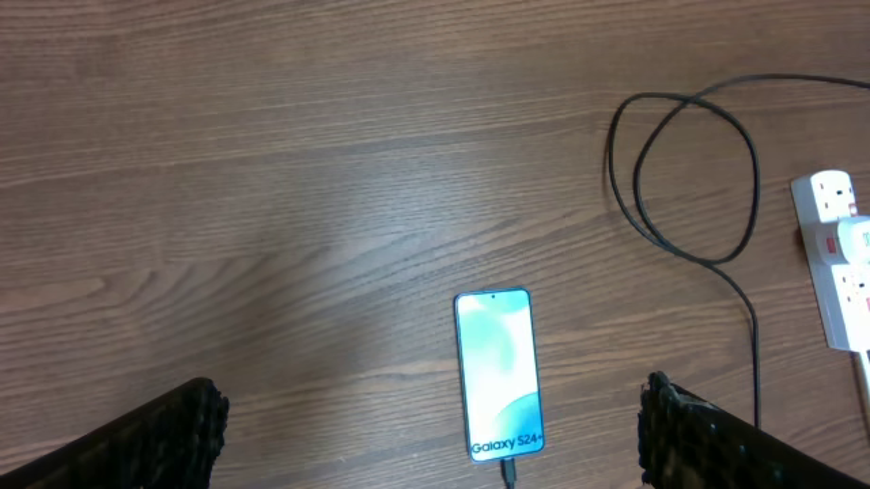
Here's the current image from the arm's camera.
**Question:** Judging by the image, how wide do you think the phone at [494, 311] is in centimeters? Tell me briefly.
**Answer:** Approximately 7.3 cm.

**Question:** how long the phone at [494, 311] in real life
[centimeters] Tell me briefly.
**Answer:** 15.6 cm end to end.

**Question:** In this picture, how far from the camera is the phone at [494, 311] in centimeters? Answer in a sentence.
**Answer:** The phone at [494, 311] sits about 42.4 cm away.

